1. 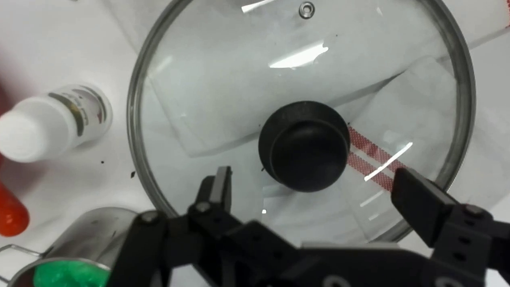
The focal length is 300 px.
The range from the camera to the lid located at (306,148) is 17 centimetres.
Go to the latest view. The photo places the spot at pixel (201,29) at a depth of 21 centimetres.
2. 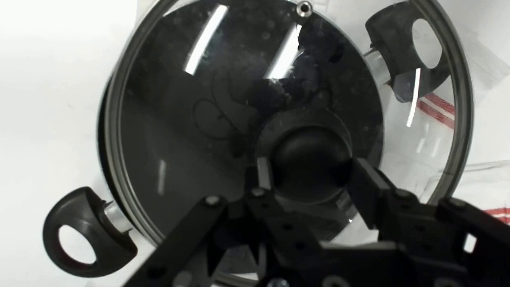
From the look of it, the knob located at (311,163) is 16 centimetres from the camera.
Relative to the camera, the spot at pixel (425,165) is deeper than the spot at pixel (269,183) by 26 centimetres.
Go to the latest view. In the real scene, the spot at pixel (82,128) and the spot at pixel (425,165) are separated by 43 centimetres, point to point.
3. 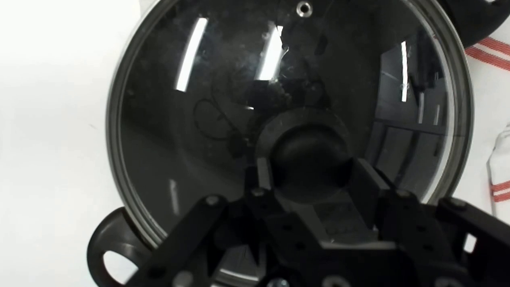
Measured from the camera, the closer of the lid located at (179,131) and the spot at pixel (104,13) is the lid located at (179,131).
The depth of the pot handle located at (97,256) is 24 centimetres.
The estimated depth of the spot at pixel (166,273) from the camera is 8 centimetres.
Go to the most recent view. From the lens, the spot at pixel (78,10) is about 29 centimetres away.
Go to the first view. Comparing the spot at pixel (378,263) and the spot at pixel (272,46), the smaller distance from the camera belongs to the spot at pixel (378,263).
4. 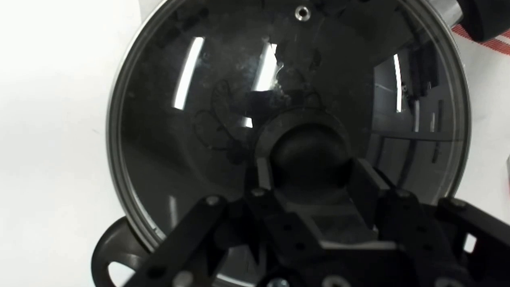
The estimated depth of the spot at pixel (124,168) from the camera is 21 centimetres.
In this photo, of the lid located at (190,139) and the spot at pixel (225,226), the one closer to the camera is the spot at pixel (225,226).
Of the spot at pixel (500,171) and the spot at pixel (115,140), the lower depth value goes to the spot at pixel (115,140).
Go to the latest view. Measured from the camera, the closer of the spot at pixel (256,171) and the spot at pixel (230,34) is the spot at pixel (256,171).
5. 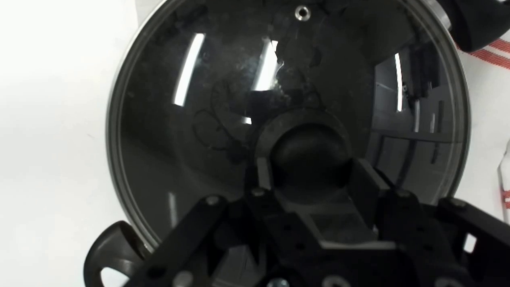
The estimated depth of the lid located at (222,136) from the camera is 21 centimetres.
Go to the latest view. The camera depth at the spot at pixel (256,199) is 12 centimetres.
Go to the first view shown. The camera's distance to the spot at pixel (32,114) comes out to 17 centimetres.
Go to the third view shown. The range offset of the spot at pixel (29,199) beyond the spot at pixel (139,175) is 11 centimetres.
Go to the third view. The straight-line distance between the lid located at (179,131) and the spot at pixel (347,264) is 16 centimetres.
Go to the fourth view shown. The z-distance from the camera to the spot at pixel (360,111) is 21 centimetres.
